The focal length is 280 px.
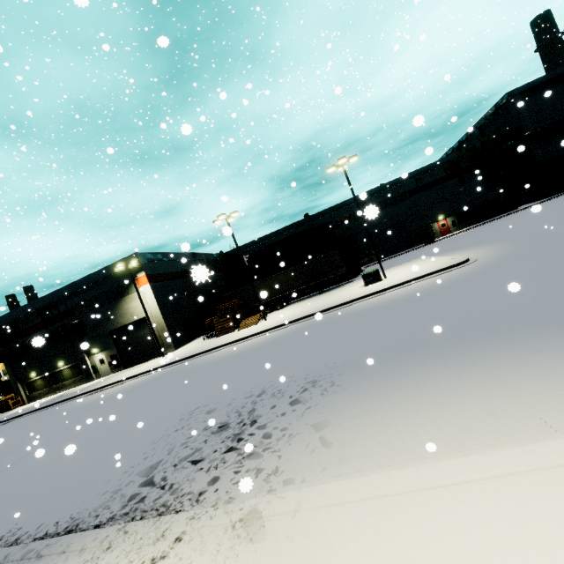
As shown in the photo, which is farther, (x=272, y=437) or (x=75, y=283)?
(x=75, y=283)

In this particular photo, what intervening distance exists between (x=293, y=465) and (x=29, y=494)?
29.2ft

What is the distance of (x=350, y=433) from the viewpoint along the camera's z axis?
5.50 meters

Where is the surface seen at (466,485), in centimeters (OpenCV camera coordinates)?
(216, 237, 330)

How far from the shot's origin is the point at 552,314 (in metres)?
7.09

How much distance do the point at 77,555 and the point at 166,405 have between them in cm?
760

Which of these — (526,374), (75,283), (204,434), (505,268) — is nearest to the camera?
(526,374)

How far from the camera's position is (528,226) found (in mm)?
22438

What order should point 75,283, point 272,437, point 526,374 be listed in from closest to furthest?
point 526,374 → point 272,437 → point 75,283

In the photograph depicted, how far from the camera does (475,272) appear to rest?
14.3 metres

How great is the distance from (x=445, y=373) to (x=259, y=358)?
922 cm

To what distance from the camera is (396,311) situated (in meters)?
12.9

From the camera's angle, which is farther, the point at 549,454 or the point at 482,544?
the point at 549,454

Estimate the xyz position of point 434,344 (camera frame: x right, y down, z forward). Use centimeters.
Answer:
(432, 176, 801)

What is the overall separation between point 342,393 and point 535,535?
186 inches

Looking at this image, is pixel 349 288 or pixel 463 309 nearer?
pixel 463 309

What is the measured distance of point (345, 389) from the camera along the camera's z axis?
24.0 feet

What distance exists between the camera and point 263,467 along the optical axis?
550cm

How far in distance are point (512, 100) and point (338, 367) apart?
46.5m

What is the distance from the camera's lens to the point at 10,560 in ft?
17.0

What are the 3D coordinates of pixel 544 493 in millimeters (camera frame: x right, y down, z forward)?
(2689, 2165, 2893)

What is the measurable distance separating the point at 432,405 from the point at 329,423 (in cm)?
210

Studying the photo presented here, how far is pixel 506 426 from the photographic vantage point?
14.0ft
